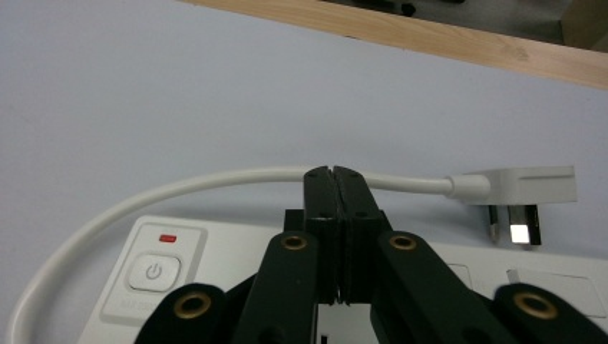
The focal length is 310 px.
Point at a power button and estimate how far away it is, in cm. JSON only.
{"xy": [155, 271], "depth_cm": 11.7}
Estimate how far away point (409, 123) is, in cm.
20.1
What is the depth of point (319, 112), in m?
0.208
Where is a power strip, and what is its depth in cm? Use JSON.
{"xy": [179, 251], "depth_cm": 12.2}
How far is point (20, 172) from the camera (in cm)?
17.8
